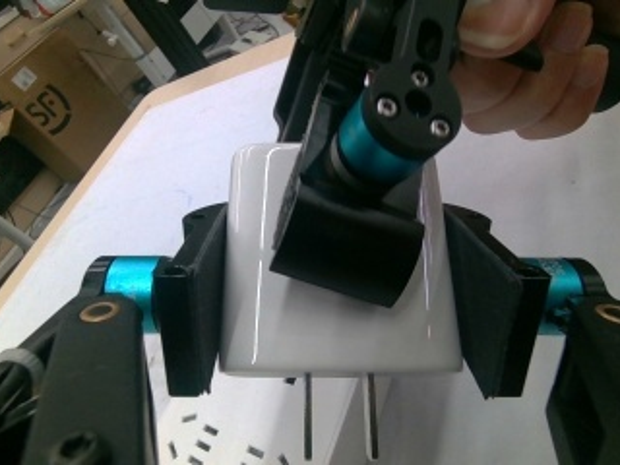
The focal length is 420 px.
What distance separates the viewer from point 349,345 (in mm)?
86

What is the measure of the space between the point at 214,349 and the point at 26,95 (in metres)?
2.532

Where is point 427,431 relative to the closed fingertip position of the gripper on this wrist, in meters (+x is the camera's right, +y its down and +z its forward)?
(0.041, 0.071, 0.052)

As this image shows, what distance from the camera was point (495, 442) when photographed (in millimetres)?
154

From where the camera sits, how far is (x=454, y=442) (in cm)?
16.0

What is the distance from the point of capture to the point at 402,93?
80 mm

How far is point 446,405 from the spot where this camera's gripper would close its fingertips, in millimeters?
96

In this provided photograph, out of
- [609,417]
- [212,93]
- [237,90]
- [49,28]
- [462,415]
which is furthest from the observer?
[49,28]

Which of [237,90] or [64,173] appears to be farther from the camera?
[64,173]

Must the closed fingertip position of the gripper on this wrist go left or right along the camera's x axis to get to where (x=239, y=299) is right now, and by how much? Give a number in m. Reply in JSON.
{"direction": "left", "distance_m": 0.020}

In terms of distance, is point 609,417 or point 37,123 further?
point 37,123

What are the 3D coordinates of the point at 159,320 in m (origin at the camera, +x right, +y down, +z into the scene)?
(-0.027, 0.016, 0.074)

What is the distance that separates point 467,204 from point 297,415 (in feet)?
0.460

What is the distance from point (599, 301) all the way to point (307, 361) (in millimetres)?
52

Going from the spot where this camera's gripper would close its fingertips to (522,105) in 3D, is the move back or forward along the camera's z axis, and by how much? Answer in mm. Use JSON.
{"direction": "forward", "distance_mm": 21}

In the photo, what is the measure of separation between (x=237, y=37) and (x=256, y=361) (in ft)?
8.251

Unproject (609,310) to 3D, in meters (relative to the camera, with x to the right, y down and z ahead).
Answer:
(0.048, 0.013, 0.068)

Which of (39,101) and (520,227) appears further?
(39,101)

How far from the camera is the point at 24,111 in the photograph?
2.041m

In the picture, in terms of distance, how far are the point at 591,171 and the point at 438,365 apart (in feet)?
0.570

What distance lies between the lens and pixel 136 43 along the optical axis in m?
2.029

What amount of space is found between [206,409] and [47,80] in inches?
99.87

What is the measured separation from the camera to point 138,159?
0.476m

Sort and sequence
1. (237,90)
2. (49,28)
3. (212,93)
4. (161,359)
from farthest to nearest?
1. (49,28)
2. (212,93)
3. (237,90)
4. (161,359)

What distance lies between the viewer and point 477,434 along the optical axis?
15.8cm

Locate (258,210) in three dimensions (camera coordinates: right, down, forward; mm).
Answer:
(-12, -5, 94)

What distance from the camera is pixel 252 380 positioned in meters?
0.180
